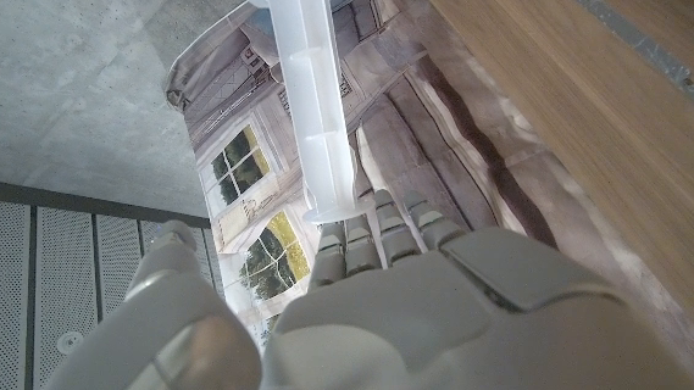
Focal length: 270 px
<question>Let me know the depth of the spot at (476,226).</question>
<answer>Approximately 505 mm</answer>
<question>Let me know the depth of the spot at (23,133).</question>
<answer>Approximately 915 mm</answer>
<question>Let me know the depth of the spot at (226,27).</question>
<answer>Approximately 919 mm</answer>
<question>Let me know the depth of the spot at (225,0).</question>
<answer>Approximately 883 mm</answer>
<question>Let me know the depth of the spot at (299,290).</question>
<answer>Approximately 647 mm</answer>
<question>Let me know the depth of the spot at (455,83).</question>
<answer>Approximately 595 mm</answer>
